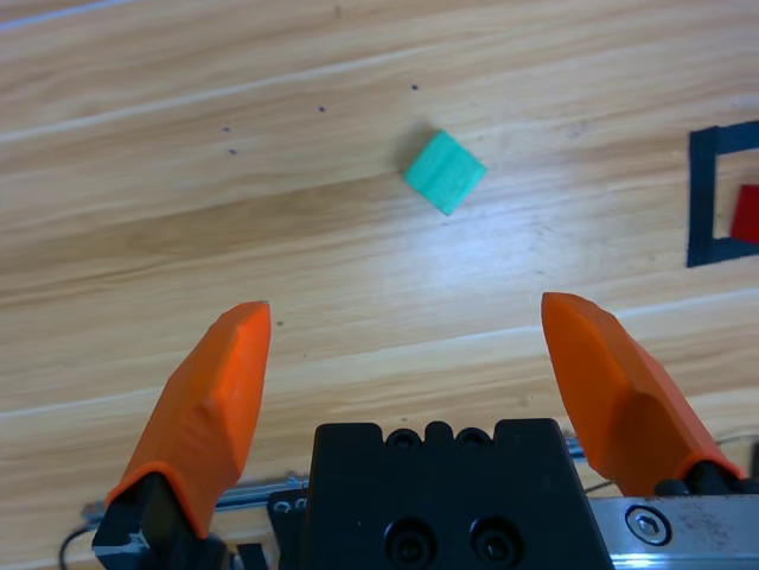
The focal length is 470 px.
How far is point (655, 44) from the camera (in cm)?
31.3
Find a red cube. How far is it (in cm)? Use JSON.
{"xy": [747, 214], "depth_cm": 34.0}
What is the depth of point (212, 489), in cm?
9.7
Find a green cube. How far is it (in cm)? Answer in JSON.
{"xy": [444, 171], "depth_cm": 30.2}
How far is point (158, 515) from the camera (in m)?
0.08
